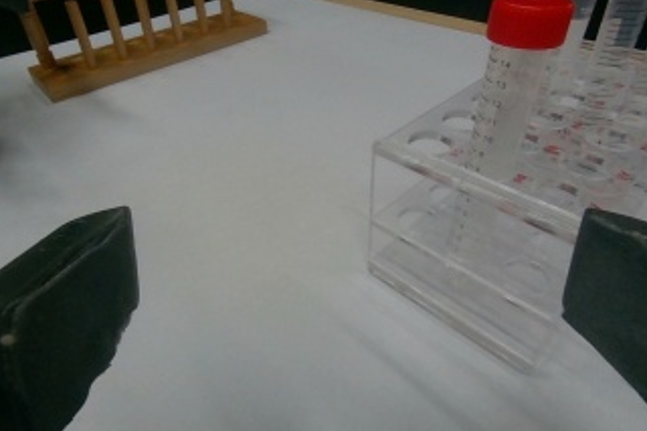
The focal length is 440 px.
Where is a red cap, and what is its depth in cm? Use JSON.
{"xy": [530, 15], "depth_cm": 11.4}
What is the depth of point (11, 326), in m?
0.056
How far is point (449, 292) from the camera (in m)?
0.181
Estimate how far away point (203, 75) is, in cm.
41.8
